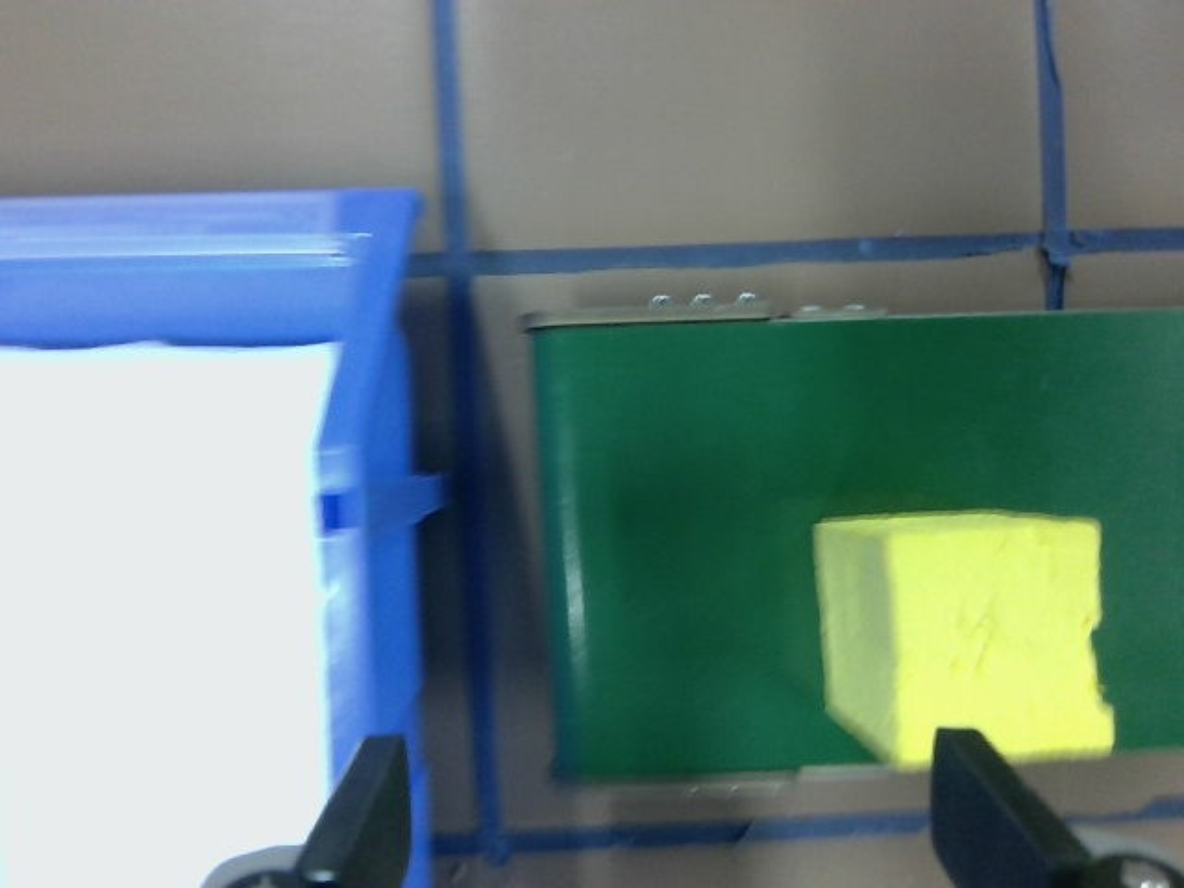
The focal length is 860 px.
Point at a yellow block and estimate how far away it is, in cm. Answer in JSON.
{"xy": [966, 635], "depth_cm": 23.6}
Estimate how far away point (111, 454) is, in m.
0.320
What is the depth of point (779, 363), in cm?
28.0
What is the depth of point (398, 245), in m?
0.280
